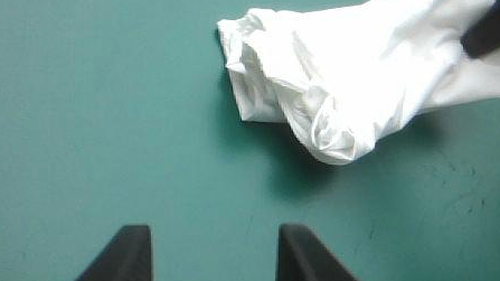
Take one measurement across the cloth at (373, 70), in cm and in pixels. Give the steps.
True span ≈ 21.2 cm
Edges: (235, 98), (465, 53)
Span in pixels = √((465 − 235)² + (98 − 53)²) = 234 px
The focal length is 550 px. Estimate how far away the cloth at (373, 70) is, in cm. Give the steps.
Distance = focal length × true span / span in pixels = 550 × 21.2 / 234 = 49.8 cm
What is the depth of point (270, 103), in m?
0.494
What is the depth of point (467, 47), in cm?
50.7
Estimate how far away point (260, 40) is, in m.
0.489
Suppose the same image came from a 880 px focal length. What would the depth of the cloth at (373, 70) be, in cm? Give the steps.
Distance = focal length × true span / span in pixels = 880 × 21.2 / 234 = 79.7 cm
